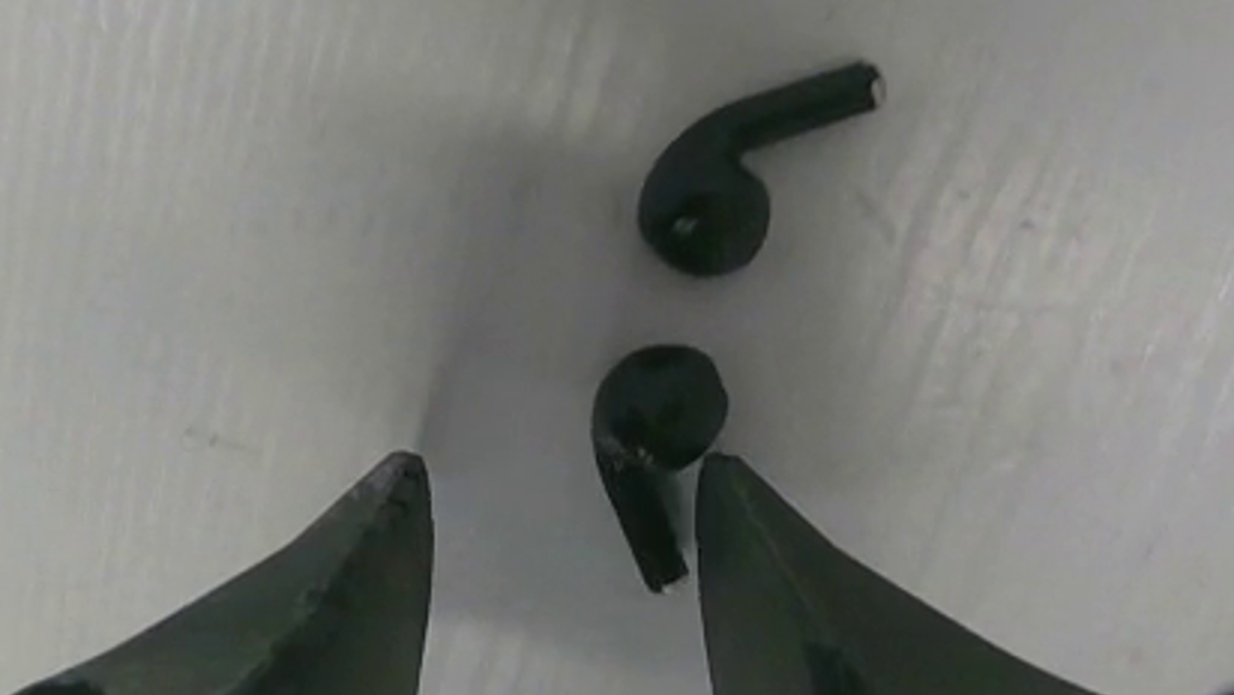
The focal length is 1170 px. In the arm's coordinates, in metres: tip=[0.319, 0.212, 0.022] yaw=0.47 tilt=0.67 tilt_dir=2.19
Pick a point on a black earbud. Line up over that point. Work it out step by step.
Black earbud: at (663, 405)
Spot straight below the gripper: (569, 467)
Error right in the picture ≈ 0.012 m
Error up in the picture ≈ 0.011 m
Picture right, in the arm's axes = (cos(yaw), sin(yaw)) = (cos(0.47), sin(0.47)) = (0.892, 0.453)
Picture up, in the arm's axes = (-sin(yaw), cos(yaw)) = (-0.453, 0.892)
Move = error right · picture right + error up · picture up = 0.012 · (0.892, 0.453) + 0.011 · (-0.453, 0.892) = (0.006, 0.015) m
Goal = tip + move = (0.319, 0.212) + (0.006, 0.015) = (0.325, 0.227) m
Length of the move = √(0.006² + 0.015²) = 0.016 m
Lined up to begin with (within 0.02 m)? 0.016 < 0.02, so yes
